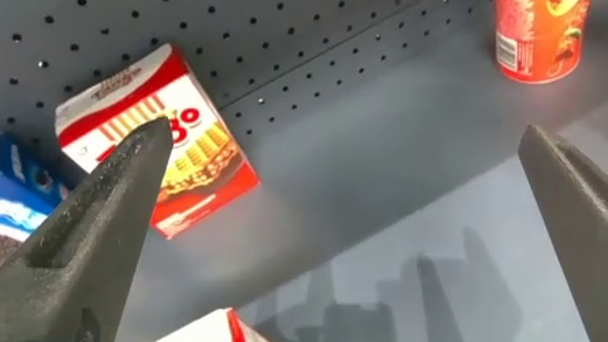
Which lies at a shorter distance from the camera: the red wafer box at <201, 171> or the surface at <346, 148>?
the red wafer box at <201, 171>
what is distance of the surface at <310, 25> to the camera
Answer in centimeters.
35.9 centimeters
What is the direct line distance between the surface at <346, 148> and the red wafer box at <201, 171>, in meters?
0.126 meters
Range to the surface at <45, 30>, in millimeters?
283 millimeters
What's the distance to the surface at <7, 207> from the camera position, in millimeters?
292 millimeters
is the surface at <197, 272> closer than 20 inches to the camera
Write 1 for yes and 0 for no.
1
